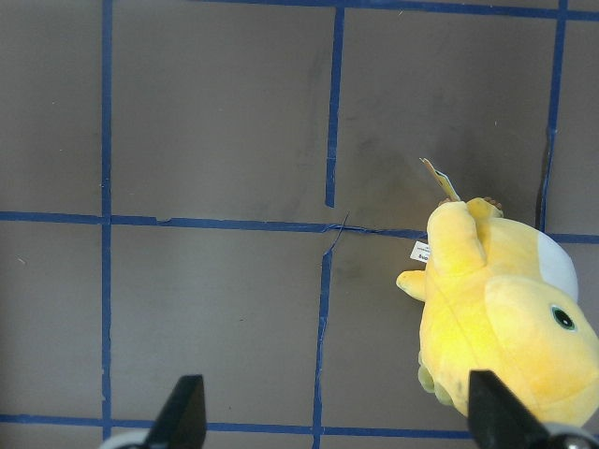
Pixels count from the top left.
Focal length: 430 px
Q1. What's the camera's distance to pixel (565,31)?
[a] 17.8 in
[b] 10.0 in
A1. [a]

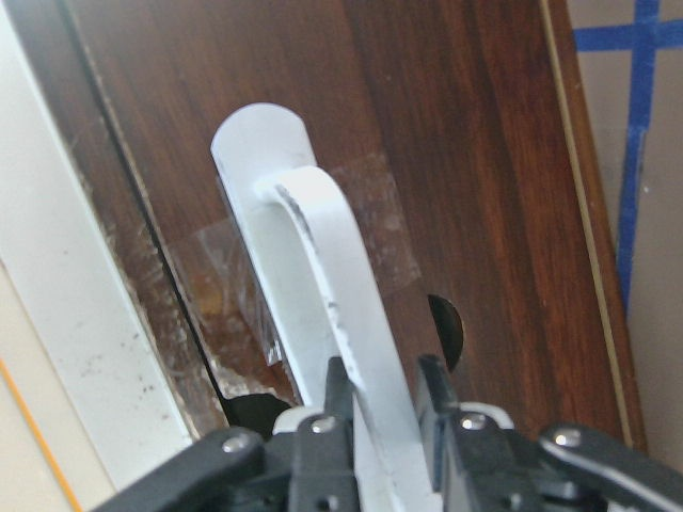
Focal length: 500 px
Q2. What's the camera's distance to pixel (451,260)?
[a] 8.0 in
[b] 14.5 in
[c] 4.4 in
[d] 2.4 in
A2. [a]

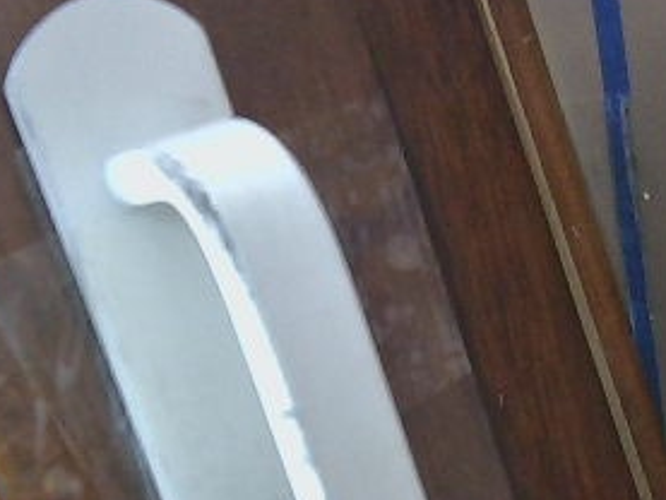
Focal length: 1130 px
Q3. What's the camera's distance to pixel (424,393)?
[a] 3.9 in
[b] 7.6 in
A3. [b]

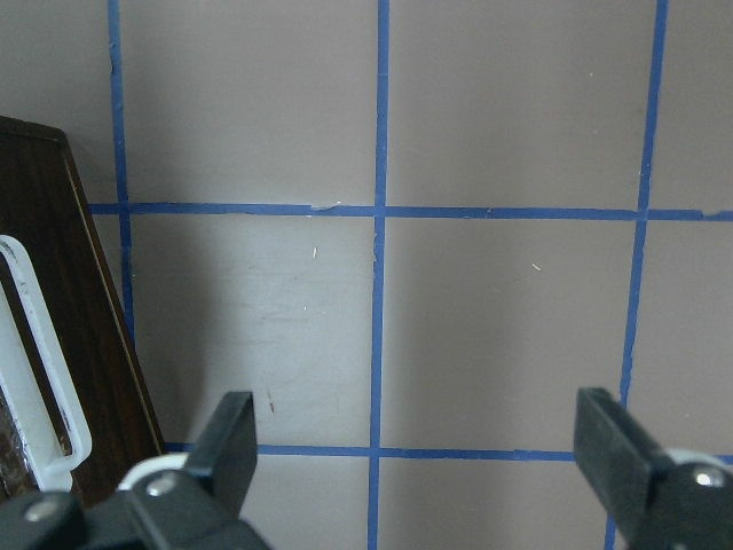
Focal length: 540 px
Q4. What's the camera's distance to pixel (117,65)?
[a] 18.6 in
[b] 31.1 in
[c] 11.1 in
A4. [a]

